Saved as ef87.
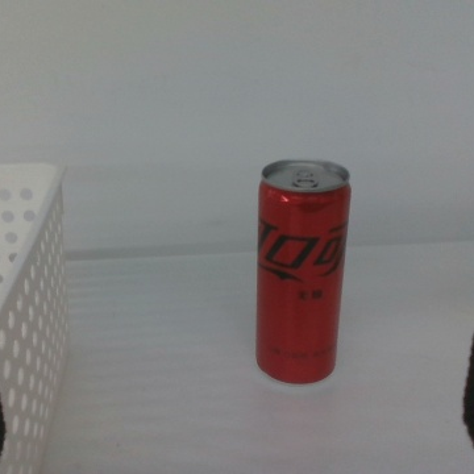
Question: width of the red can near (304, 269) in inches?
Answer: 2.1 in

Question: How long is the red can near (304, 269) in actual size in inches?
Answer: 5.8 in

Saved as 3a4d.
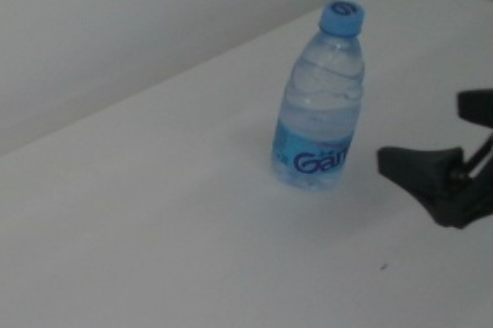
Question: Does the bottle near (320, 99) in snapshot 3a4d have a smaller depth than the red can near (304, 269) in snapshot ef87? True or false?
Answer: False

